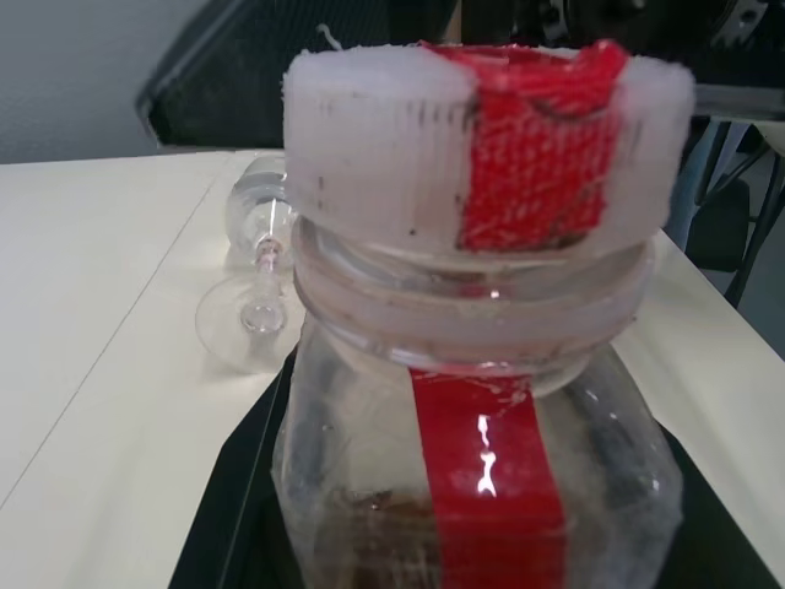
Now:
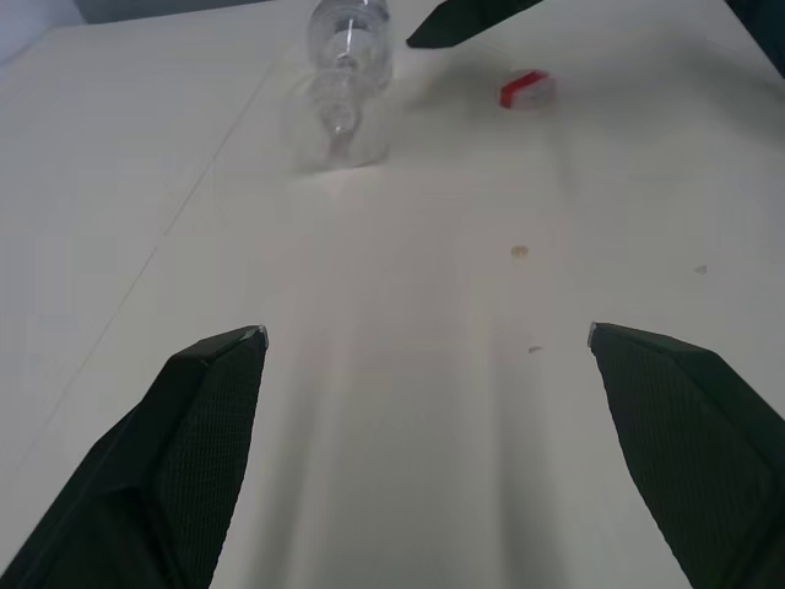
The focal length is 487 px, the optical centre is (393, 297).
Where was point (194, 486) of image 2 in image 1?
on the gripper
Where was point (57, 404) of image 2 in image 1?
out of view
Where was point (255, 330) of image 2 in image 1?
on the gripper
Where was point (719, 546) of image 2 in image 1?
on the gripper
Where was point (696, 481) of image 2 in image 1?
on the gripper
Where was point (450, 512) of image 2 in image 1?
out of view
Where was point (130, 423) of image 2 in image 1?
on the gripper
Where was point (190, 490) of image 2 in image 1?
on the gripper
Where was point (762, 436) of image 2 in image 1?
on the gripper
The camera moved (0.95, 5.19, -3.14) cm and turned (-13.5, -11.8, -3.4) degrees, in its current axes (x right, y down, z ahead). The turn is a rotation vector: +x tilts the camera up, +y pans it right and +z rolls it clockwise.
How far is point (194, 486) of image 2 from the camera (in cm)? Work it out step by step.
Same point in image 1: it moves with the camera, so can't triangulate
Estimated depth ≈ 6.6 cm
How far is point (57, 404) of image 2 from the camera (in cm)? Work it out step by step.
Same point in image 1: out of view, so can't triangulate
Estimated depth ≈ 23.7 cm
